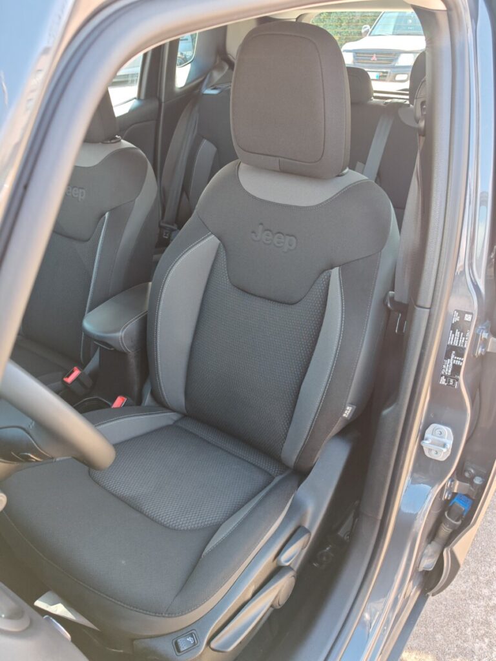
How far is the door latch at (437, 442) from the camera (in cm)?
107.9
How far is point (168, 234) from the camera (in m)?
2.284
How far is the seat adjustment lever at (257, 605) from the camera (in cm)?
98.5
